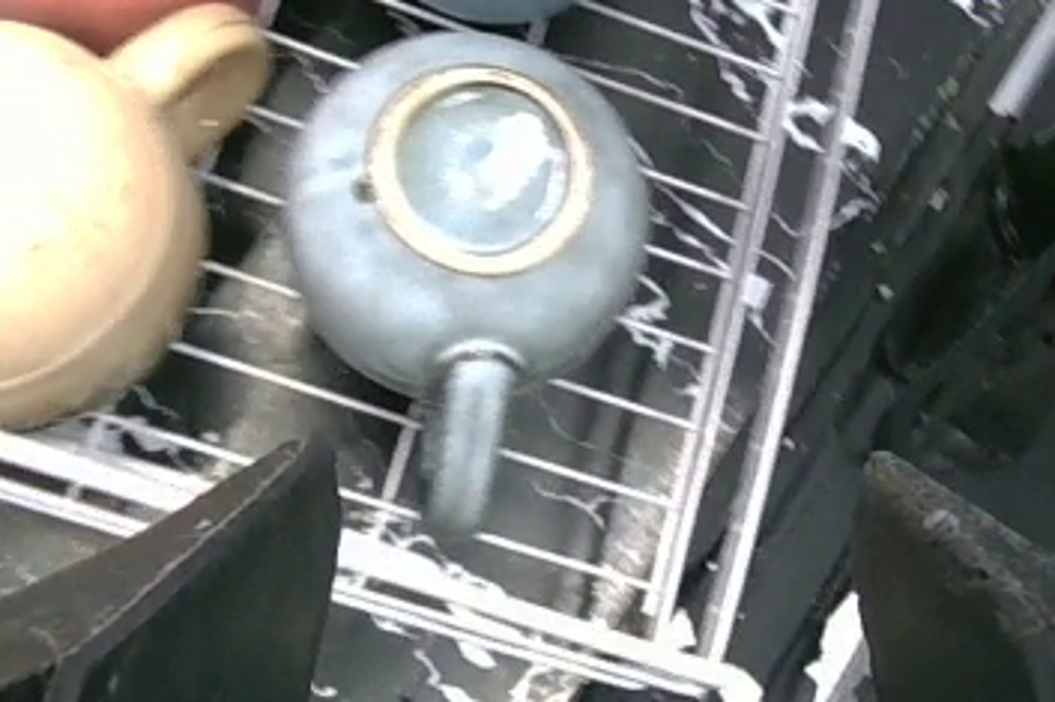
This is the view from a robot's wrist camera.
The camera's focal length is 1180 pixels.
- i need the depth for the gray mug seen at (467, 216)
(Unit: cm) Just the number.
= 28.0
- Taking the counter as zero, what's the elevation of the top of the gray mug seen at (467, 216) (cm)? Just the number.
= 13.3
